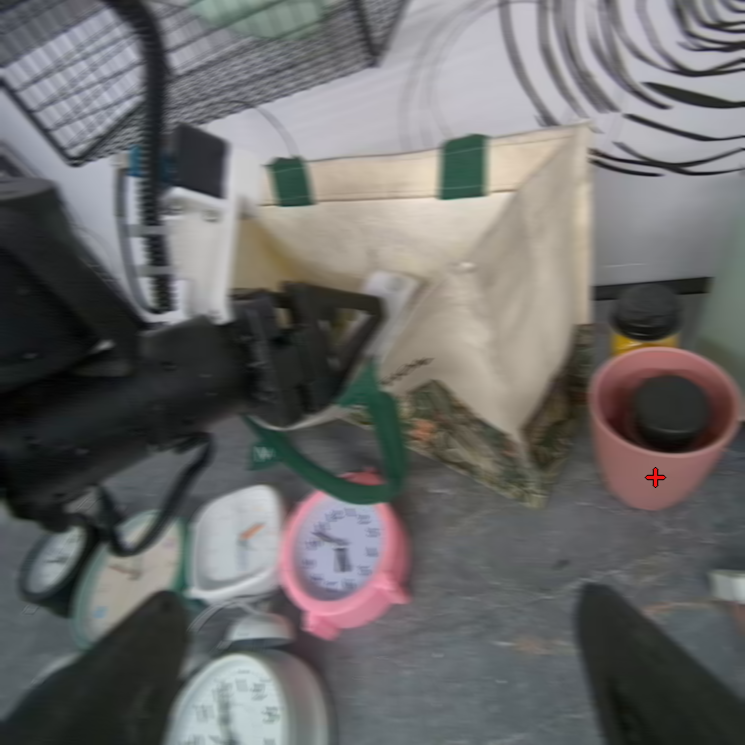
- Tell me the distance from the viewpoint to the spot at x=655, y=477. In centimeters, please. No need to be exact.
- Approx. 26 cm
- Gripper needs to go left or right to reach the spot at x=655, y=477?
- Right
